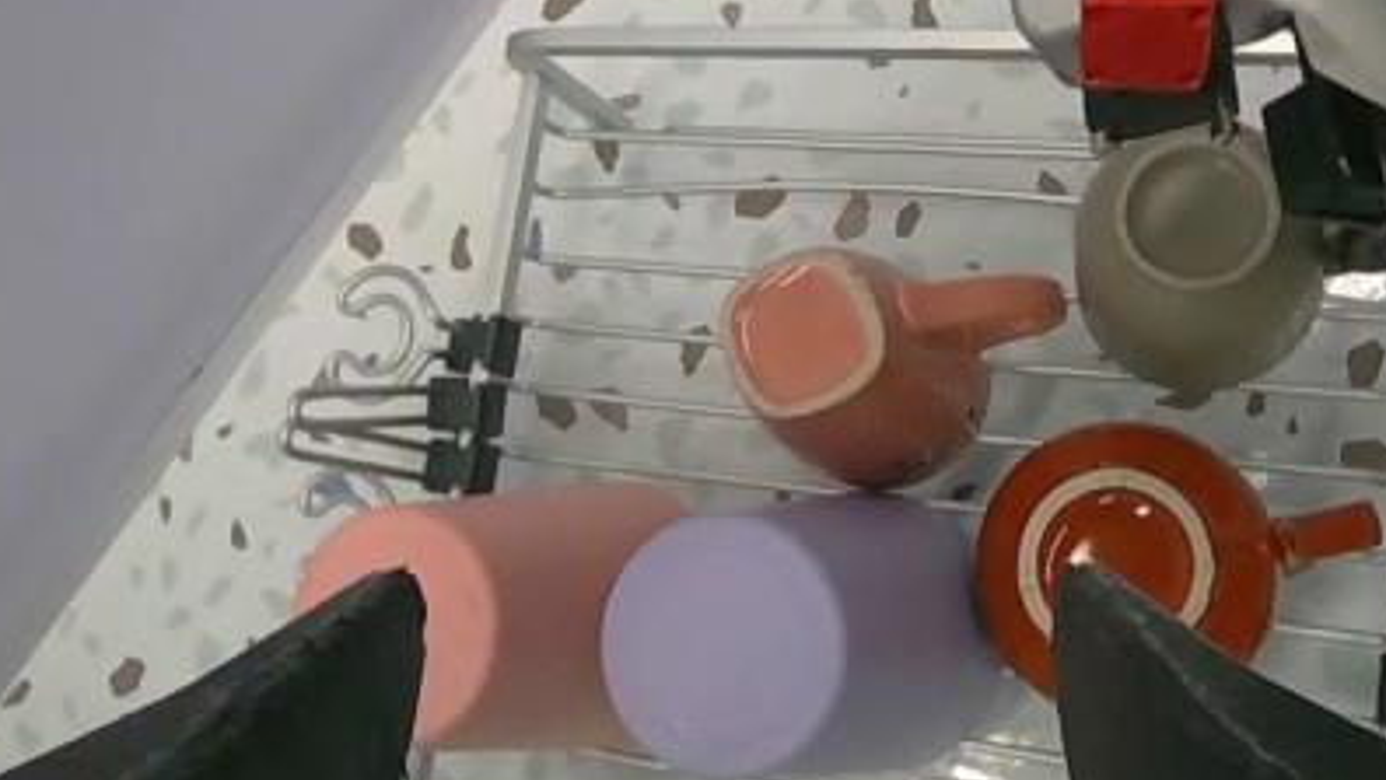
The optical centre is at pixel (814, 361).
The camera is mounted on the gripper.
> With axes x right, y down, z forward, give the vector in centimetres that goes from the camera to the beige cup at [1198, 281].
(9.4, -1.9, 33.4)
